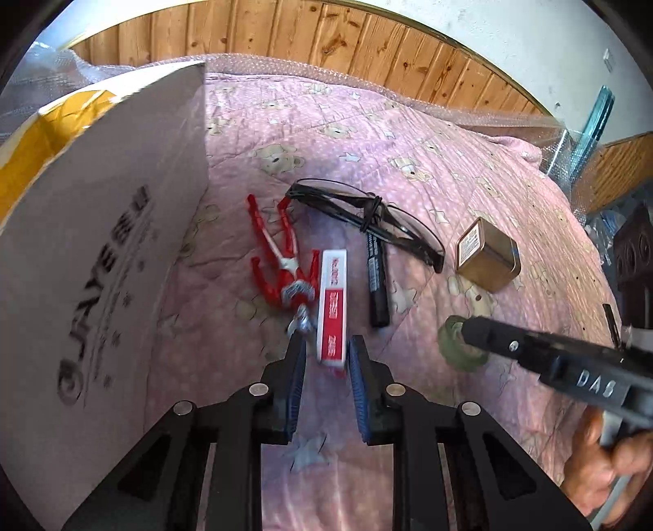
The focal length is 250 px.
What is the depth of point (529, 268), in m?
0.260
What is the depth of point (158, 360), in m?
0.125
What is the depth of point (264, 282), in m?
0.166
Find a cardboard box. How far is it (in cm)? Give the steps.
Location: (332, 317)
Edge pixels: (318, 309), (346, 309)
Apparent span = 346 - 318 = 28 px
True span: about 1.5 cm
Depth = focal length * true span / apparent span = 250 * 1.5 / 28 = 13.4 cm
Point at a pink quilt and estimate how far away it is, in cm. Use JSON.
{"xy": [275, 131], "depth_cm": 28.3}
